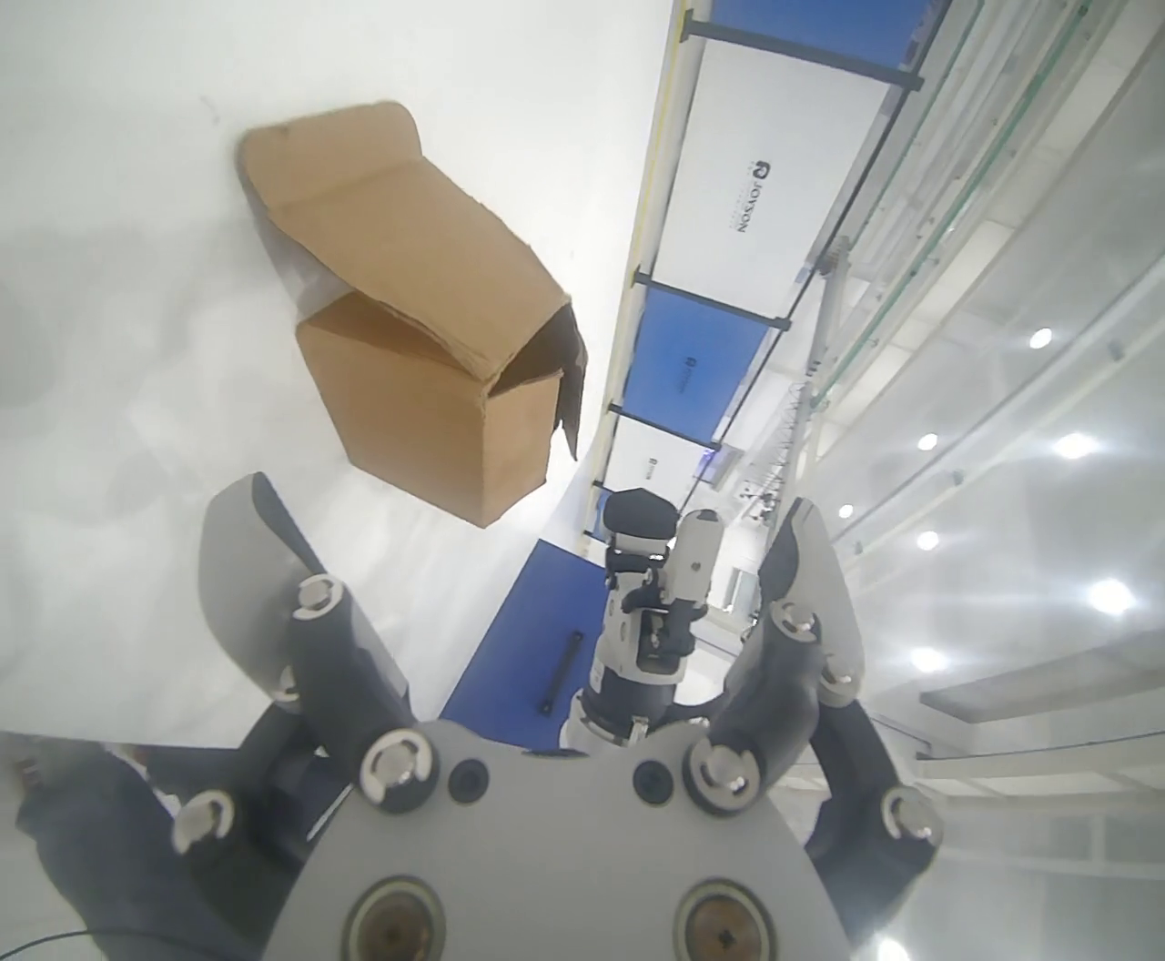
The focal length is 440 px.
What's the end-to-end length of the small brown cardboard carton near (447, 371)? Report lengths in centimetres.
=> Looks like 16.6 cm.
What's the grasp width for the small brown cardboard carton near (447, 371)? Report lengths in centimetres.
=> Around 10.2 cm across.
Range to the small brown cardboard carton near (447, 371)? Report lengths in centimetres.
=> Roughly 15.0 cm from the viewpoint.
